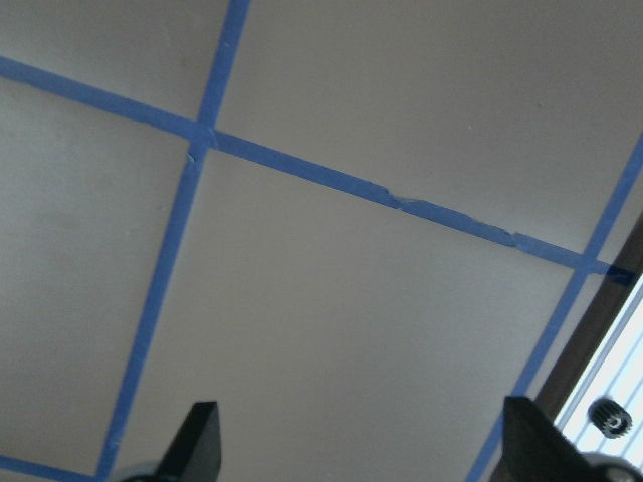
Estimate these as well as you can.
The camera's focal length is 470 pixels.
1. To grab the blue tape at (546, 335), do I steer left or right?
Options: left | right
right
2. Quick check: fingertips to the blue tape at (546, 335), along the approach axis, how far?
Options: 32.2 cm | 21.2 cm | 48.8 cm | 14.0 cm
14.0 cm
